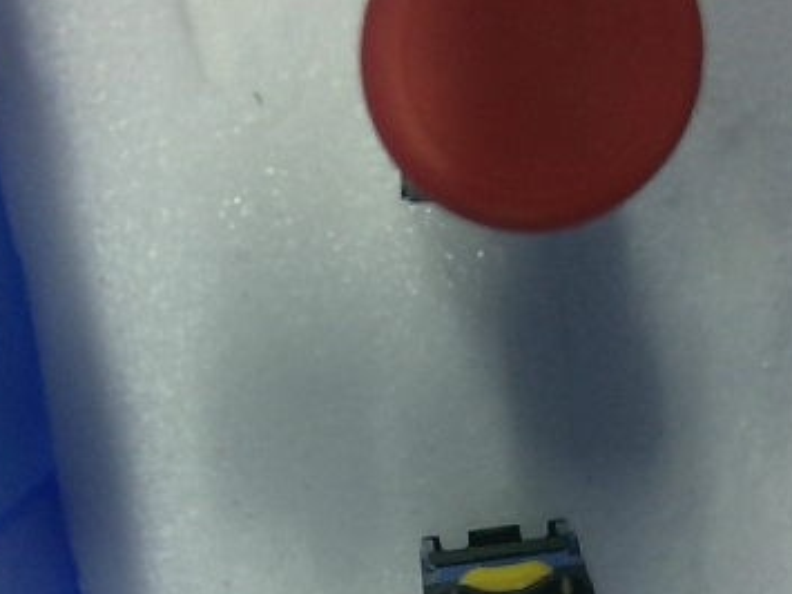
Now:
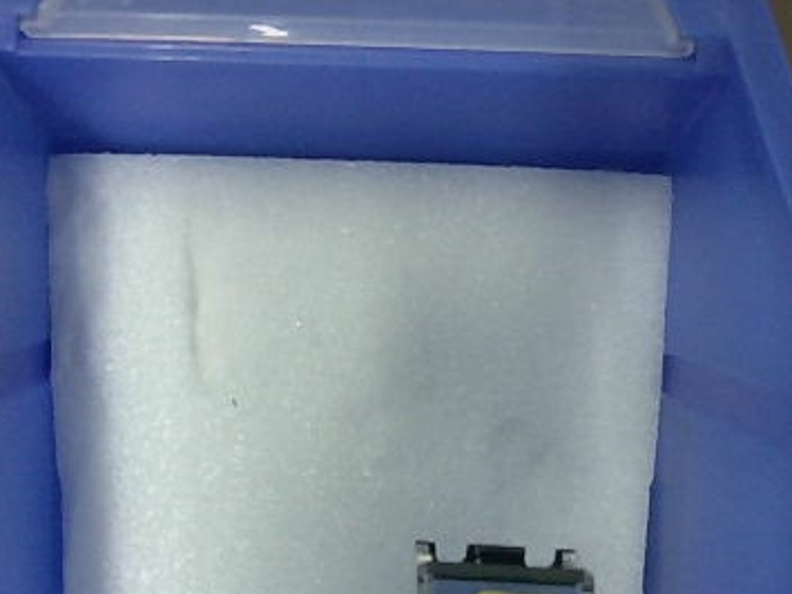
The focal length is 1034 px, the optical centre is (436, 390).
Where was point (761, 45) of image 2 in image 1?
out of view
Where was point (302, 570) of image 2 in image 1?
[393, 352]
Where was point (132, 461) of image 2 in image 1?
[119, 211]
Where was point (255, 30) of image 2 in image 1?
out of view
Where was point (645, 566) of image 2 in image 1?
out of view
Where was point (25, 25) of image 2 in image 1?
out of view
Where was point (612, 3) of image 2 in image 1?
out of view
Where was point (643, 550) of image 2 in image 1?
out of view
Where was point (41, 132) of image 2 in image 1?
out of view
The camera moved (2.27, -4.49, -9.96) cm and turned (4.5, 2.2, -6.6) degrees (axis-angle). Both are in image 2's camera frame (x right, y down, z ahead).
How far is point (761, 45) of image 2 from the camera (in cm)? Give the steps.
In image 1: out of view, so can't triangulate
Depth by eye ≈ 24.4 cm
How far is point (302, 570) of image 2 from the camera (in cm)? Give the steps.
In image 1: (393, 352)
Lens distortion: small
With the camera's turn undone = (393, 352) rotated by (-4.5, -2.2, 6.6) degrees = (353, 426)
Disparity in y = 426 - 570 = -144 px
Pixels from centre = 426 - 390 = 36 px
Depth = (focal length · move down - pixels from centre · move ahead) / disparity = (1034 · (-4.49) - 36 · (-9.96)) / (-144) = (-4642.66 - (-358.56)) / (-144) = -4284.1 / (-144) = 29.8 cm
